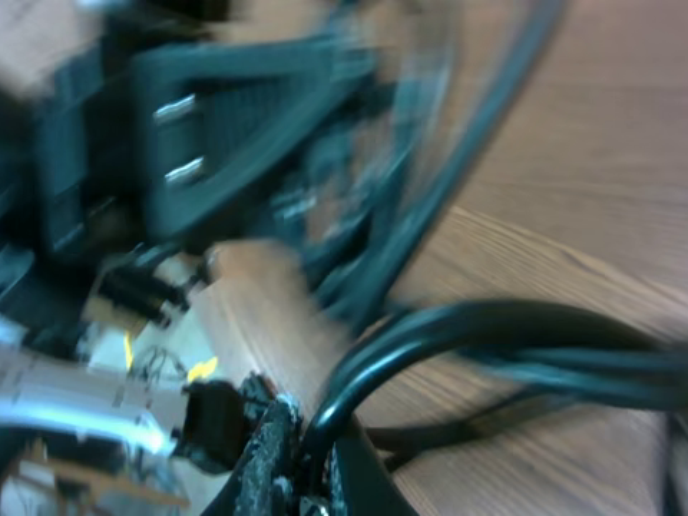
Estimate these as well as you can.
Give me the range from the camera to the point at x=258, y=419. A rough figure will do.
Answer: 0.55 m
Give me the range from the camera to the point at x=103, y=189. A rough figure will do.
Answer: 0.15 m
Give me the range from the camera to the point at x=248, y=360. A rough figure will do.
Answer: 0.76 m
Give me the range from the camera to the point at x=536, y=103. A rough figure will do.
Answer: 0.63 m
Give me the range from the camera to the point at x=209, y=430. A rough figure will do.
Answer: 0.47 m
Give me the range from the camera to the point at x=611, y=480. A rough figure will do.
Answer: 0.36 m
